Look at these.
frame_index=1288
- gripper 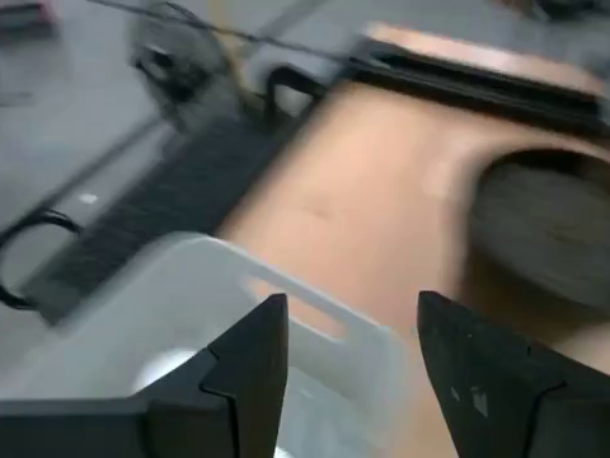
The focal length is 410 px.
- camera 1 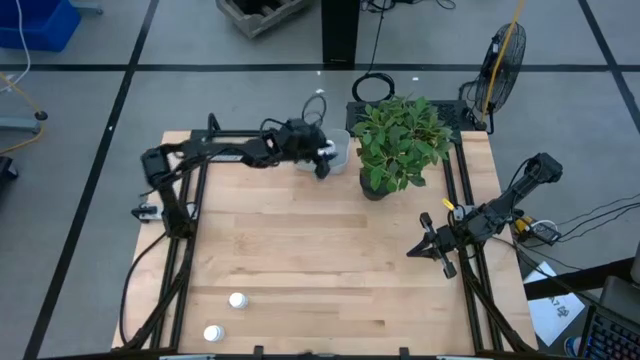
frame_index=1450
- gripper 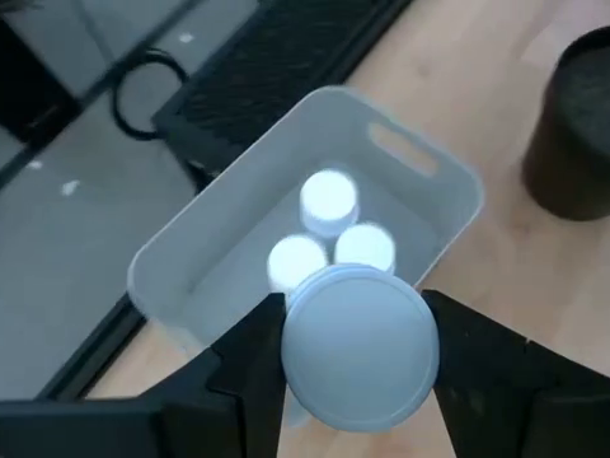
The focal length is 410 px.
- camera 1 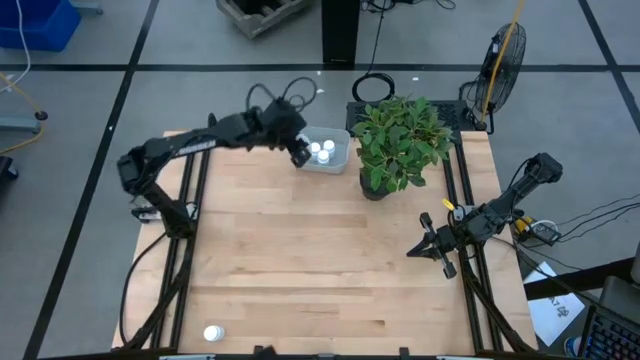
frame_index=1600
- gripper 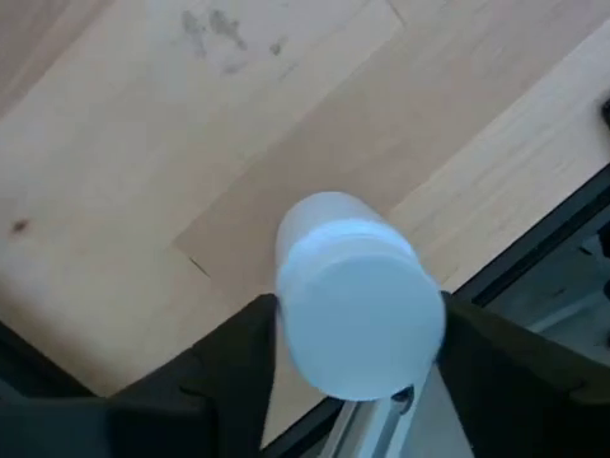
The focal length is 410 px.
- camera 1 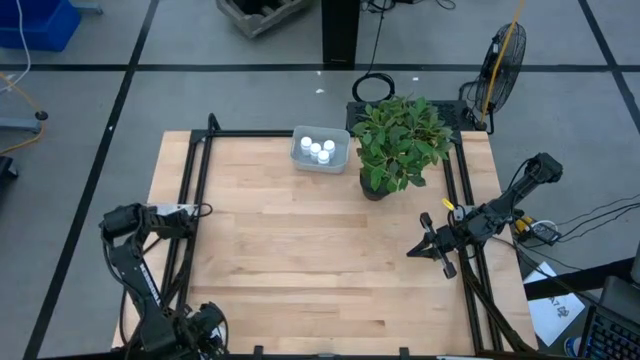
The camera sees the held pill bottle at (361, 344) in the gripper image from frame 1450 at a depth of 9 centimeters.
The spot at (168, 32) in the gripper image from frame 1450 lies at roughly 161 centimeters from the camera.
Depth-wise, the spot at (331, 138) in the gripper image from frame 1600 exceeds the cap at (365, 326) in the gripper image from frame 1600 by 6 centimeters.
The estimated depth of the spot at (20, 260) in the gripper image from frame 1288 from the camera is 128 centimeters.
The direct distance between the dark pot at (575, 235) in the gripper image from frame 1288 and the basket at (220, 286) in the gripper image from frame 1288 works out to 19 centimeters.
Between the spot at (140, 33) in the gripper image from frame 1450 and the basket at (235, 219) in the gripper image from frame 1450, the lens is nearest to the basket at (235, 219) in the gripper image from frame 1450.
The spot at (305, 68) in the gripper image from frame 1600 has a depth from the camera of 15 centimeters.
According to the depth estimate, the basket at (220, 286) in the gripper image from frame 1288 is 22 centimeters from the camera.
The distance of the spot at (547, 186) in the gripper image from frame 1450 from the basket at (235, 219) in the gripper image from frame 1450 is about 23 centimeters.
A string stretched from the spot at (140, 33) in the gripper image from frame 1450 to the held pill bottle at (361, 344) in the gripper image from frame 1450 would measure 185 centimeters.
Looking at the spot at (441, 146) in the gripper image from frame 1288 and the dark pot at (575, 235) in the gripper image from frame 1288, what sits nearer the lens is the dark pot at (575, 235) in the gripper image from frame 1288.
